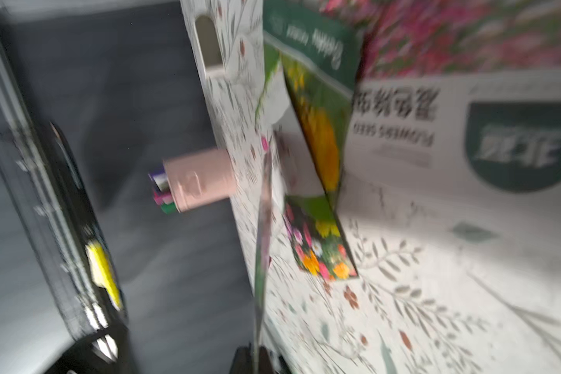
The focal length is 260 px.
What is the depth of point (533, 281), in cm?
7.6
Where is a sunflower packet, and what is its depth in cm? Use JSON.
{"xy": [311, 47], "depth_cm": 14.3}
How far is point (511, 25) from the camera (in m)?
0.065
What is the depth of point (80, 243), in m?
0.575
